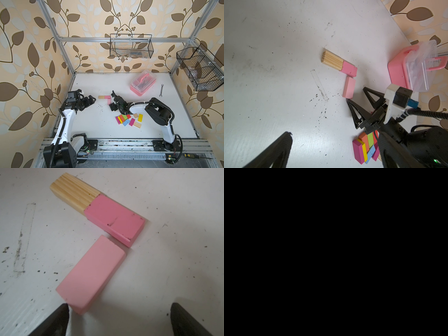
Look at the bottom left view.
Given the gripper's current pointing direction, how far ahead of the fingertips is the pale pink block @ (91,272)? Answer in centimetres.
2.1 centimetres ahead.
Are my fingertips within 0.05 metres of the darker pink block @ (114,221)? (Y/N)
N
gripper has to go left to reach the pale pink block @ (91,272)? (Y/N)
Y
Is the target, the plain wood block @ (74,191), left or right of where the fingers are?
Confirmed: left.
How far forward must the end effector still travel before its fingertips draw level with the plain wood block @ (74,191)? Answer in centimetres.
Close to 8.8 centimetres.
